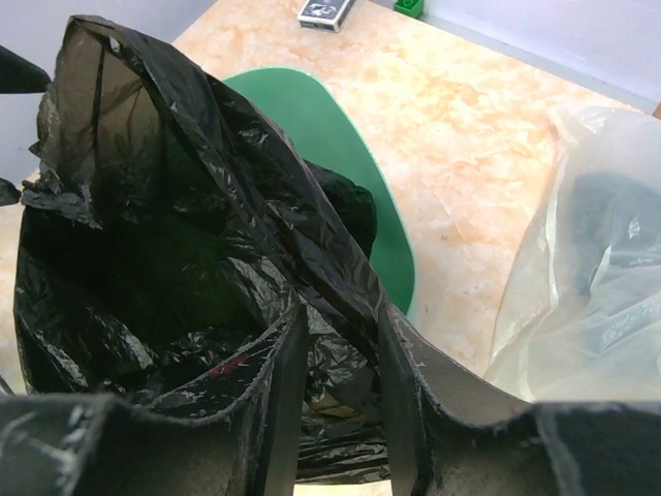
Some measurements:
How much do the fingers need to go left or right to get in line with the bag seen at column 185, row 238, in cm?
left by 8.7 cm
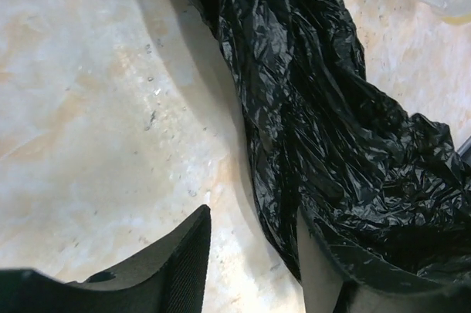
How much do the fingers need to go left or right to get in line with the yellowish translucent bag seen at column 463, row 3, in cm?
right by 15.2 cm
